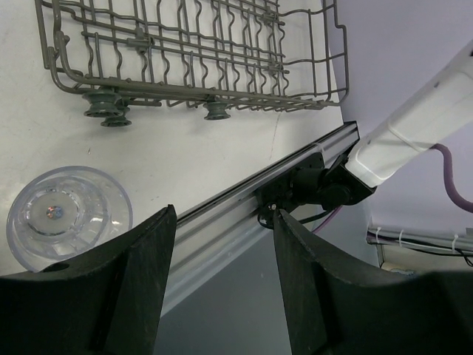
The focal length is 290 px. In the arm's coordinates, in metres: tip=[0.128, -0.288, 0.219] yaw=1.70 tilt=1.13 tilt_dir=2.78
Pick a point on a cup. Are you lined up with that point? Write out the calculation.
Cup: pixel (67, 217)
Going straight down, the gripper lands at: (88, 201)
Offset right in the picture ≈ -0.019 m
Offset up in the picture ≈ -0.017 m
Picture right, in the arm's axes = (cos(yaw), sin(yaw)) = (cos(1.70), sin(1.70)) = (-0.129, 0.992)
Picture up, in the arm's axes = (-sin(yaw), cos(yaw)) = (-0.992, -0.129)
Move = offset right · picture right + offset up · picture up = -0.019 · (-0.129, 0.992) + (-0.017) · (-0.992, -0.129) = (0.019, -0.017) m
New position = tip + move = (0.128, -0.288) + (0.019, -0.017) = (0.147, -0.305) m
Length of the move = √(0.019² + (-0.017)²) = 0.025 m
Lined up (within 0.02 m)? 0.025 ≥ 0.02, so no
